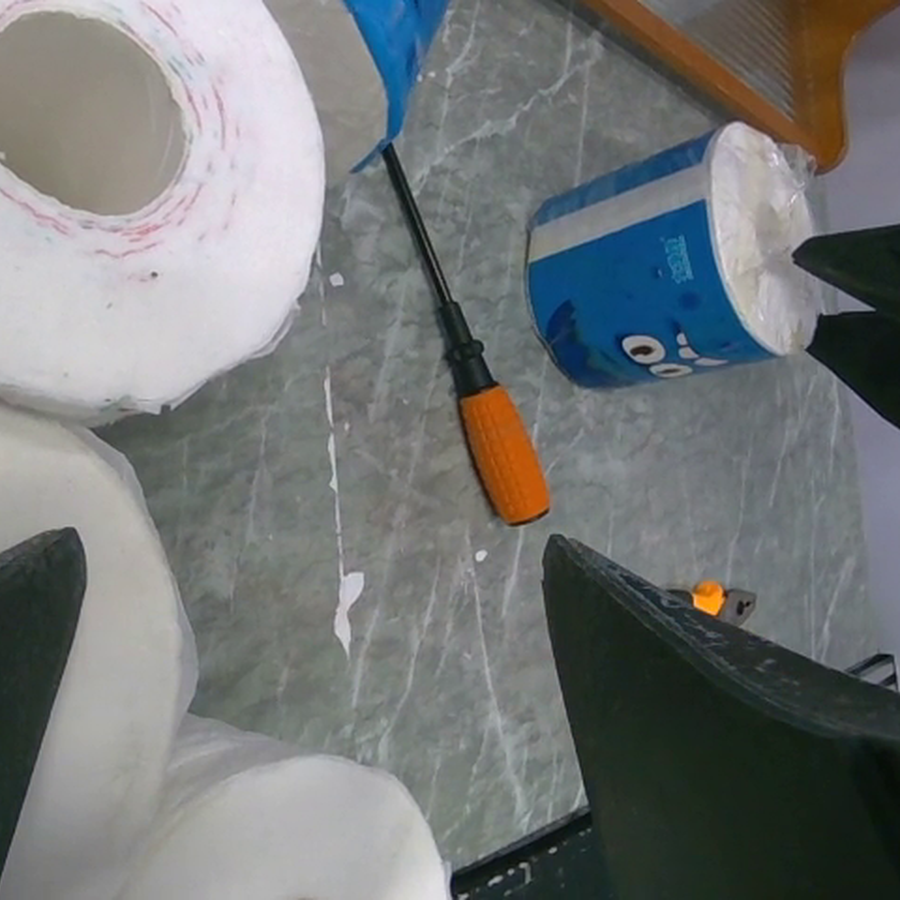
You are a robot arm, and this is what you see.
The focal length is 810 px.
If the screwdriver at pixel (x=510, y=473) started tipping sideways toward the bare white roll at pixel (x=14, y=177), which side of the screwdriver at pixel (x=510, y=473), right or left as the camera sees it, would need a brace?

left

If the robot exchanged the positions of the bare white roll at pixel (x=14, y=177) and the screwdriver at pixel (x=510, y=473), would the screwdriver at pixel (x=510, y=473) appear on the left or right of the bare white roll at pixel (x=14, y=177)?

left

